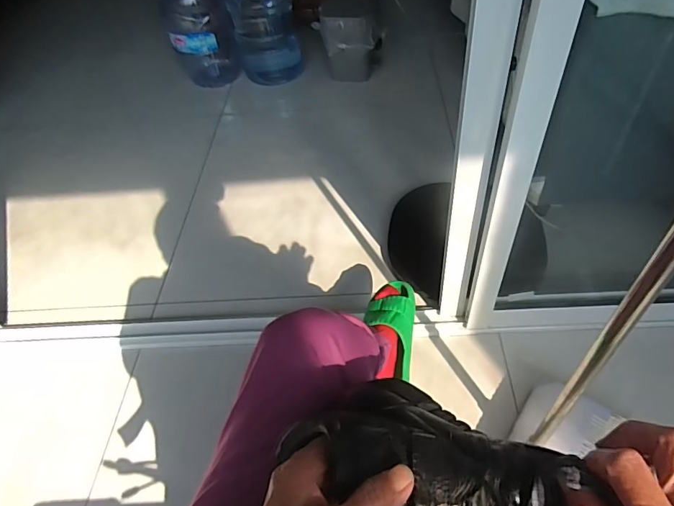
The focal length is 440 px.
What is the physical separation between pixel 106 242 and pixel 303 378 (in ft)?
3.548

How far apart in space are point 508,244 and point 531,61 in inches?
12.73

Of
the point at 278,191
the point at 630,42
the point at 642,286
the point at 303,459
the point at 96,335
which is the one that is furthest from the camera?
the point at 278,191

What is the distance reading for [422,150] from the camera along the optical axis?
1.322 m

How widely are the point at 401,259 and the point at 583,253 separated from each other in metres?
0.515

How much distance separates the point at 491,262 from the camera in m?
0.761

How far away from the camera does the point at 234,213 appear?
4.181 feet

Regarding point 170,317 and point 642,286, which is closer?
point 642,286

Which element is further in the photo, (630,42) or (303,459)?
(630,42)

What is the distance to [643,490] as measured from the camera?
0.205 meters

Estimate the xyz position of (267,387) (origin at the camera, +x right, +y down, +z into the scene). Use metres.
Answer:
(-0.058, 0.112, 0.378)

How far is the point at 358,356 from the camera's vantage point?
0.418 metres

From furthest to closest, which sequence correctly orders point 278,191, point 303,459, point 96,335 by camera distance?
point 278,191 > point 96,335 > point 303,459

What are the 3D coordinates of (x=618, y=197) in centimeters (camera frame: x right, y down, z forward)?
(67.7, -13.3, 102.0)

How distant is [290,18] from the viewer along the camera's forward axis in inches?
66.34

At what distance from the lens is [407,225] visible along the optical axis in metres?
1.119

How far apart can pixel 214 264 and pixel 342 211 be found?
1.215 feet

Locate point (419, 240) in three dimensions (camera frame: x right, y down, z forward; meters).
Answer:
(0.205, -0.032, 1.080)

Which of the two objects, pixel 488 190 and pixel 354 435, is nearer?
pixel 354 435

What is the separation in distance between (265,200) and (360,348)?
0.932 m

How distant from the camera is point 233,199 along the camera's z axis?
4.293 ft

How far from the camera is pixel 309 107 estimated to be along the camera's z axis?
5.754ft

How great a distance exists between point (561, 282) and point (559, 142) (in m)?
0.416
